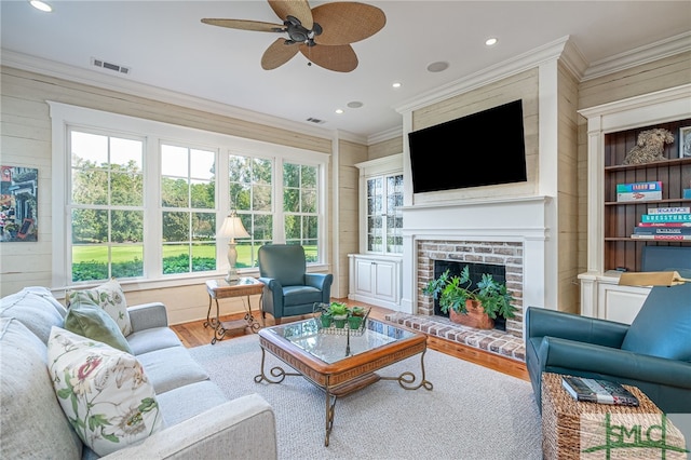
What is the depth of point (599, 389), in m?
1.47
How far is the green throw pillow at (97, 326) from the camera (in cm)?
149.4
